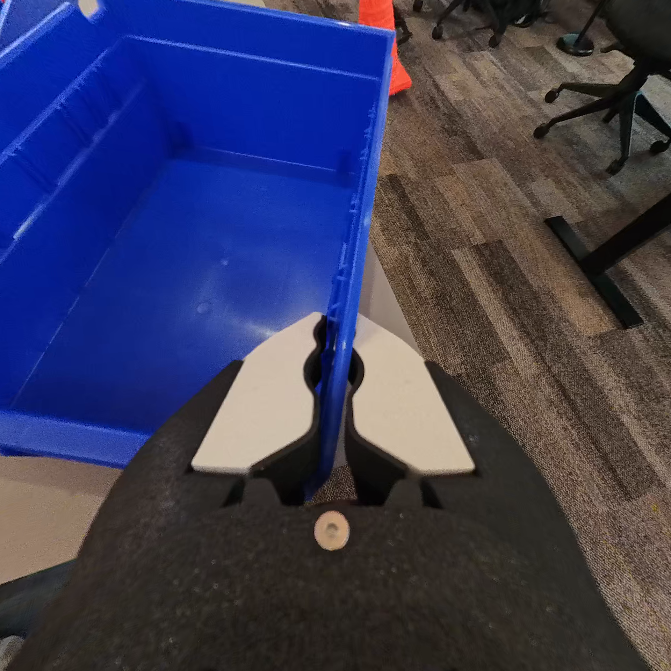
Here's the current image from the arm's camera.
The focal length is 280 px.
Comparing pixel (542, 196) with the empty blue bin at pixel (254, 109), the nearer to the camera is the empty blue bin at pixel (254, 109).
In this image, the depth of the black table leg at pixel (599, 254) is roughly 111 cm.
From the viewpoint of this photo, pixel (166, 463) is 6 cm away.
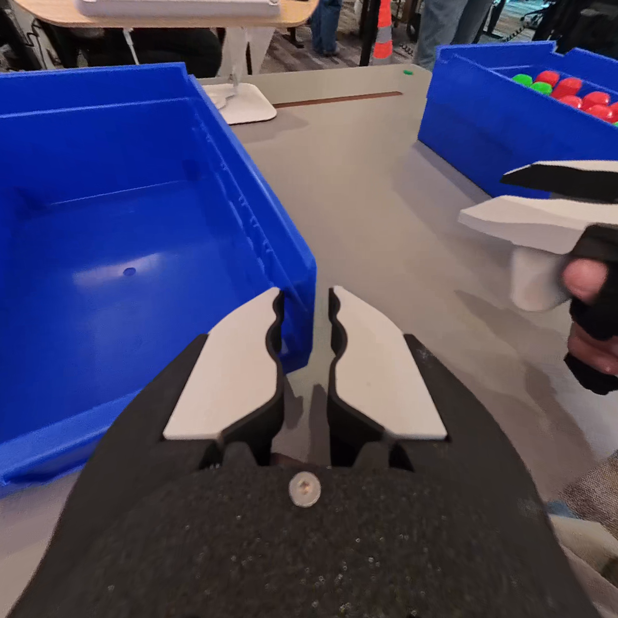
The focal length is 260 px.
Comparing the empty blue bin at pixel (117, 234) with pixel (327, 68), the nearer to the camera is the empty blue bin at pixel (117, 234).
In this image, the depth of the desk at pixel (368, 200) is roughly 31 cm.
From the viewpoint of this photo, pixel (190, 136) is 28 cm away.
